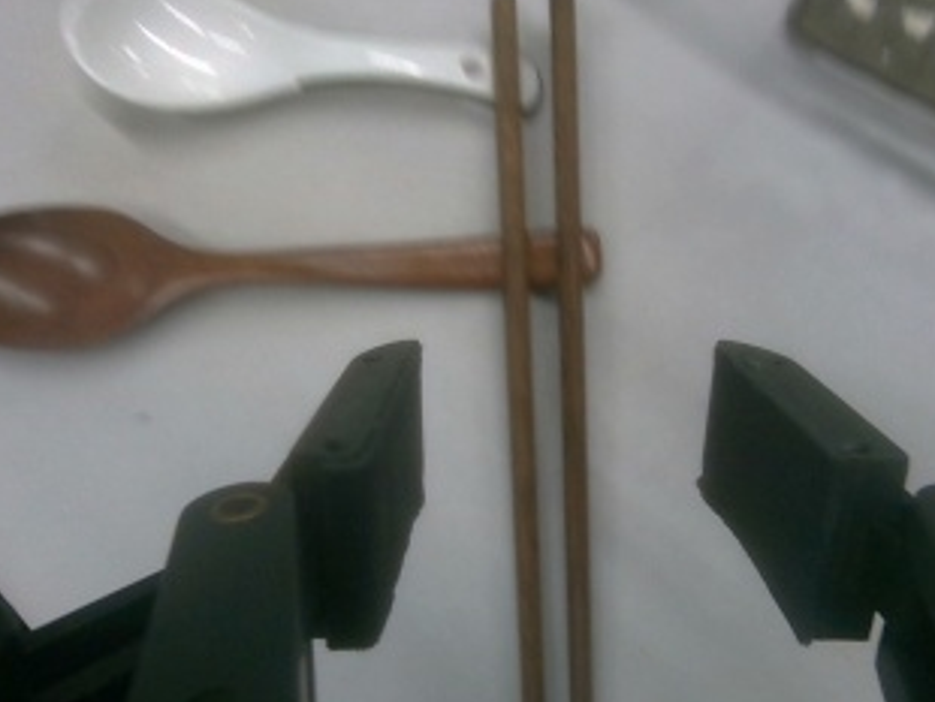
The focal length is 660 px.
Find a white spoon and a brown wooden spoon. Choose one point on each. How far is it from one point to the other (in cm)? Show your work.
White spoon: pixel (170, 43), depth ≈ 19.1 cm
Brown wooden spoon: pixel (37, 278), depth ≈ 17.2 cm
Offset in the image plane ≈ 7.5 cm
Depth offset = 19.1 - 17.2 = 1.9 cm
Distance = sqrt(offset in the image plane^2 + depth offset^2) = sqrt(7.5^2 + 1.9^2) = 7.7 cm
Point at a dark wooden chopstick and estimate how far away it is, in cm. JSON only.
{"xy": [508, 112], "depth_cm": 18.6}
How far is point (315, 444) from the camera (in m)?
0.074
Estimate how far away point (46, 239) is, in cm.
17.4
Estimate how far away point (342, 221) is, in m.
0.190
